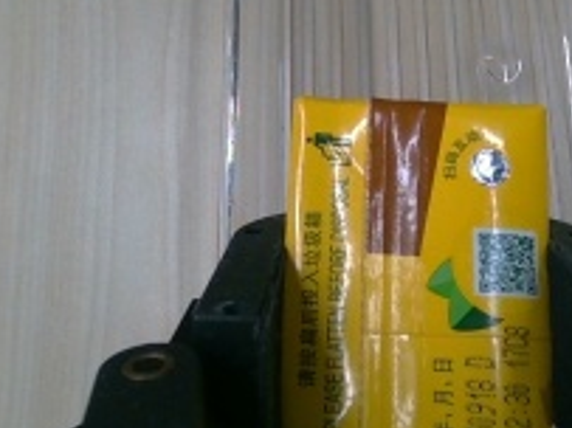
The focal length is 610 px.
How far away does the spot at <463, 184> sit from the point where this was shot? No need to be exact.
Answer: About 8 cm.
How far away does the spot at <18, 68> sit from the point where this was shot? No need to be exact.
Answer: About 24 cm.
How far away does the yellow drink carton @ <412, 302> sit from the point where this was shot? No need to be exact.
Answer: About 7 cm.
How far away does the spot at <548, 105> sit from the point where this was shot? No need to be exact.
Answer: About 21 cm.
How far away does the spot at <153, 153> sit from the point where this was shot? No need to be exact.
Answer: About 22 cm.
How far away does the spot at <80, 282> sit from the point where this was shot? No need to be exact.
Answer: About 22 cm.
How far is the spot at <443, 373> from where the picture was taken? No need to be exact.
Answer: About 7 cm.
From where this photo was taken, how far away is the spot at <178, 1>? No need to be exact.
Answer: About 24 cm.
